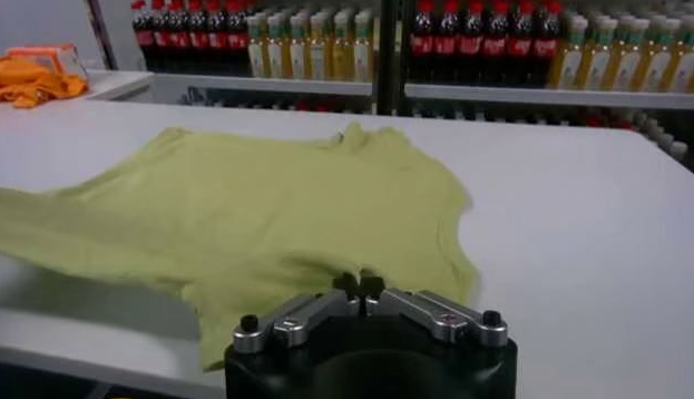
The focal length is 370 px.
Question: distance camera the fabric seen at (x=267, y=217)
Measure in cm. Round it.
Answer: 45

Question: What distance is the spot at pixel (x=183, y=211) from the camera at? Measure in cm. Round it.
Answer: 46

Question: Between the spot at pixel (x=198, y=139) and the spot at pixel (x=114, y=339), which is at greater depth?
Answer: spot at pixel (x=198, y=139)

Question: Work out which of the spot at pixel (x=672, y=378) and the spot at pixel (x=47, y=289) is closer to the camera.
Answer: spot at pixel (x=672, y=378)

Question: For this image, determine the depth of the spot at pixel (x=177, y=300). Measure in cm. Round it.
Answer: 35

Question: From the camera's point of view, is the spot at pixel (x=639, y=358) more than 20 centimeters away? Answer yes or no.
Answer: yes

